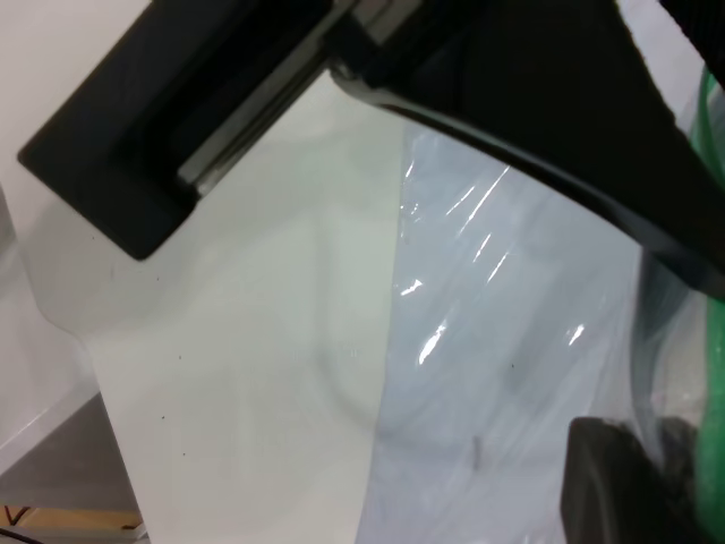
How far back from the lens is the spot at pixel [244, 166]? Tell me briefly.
0.391 m, roughly.
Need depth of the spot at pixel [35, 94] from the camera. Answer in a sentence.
I'd say 0.519 m.
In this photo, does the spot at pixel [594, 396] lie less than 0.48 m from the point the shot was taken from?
yes
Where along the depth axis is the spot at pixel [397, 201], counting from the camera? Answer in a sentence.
Its depth is about 0.334 m.
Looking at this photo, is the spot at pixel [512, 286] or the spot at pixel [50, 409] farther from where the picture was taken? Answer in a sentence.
The spot at pixel [50, 409] sits farther back.
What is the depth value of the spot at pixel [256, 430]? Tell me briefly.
Depth: 0.333 m.
